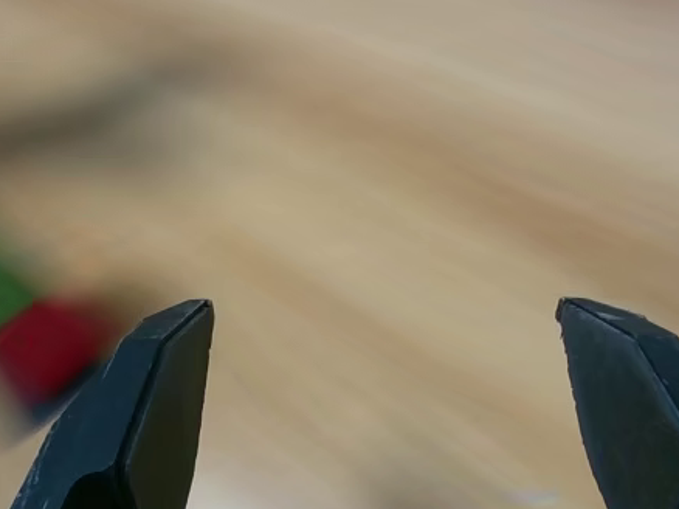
depth to the red block at pixel (47, 346) - 24 centimetres.
depth to the spot at (568, 106) - 29 centimetres.
depth to the spot at (585, 199) - 25 centimetres.
